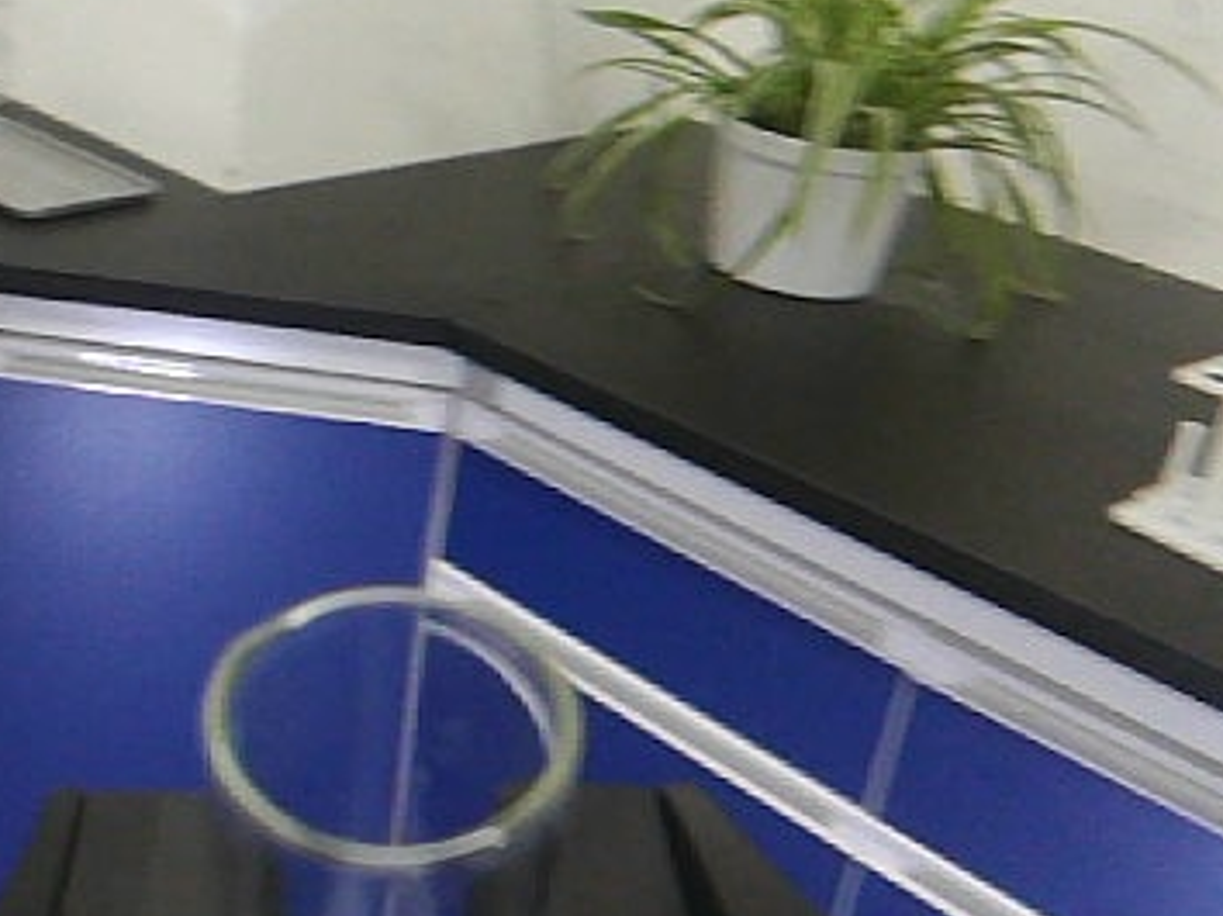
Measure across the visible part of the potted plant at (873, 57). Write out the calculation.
True size ≈ 49.2 cm
Edge pixels: (618, 7), (1126, 108)
Size in pixels = √((1126 − 618)² + (108 − 7)²) = 518 px
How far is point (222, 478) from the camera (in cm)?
132.6
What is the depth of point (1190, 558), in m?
1.03
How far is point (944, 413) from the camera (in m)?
1.19
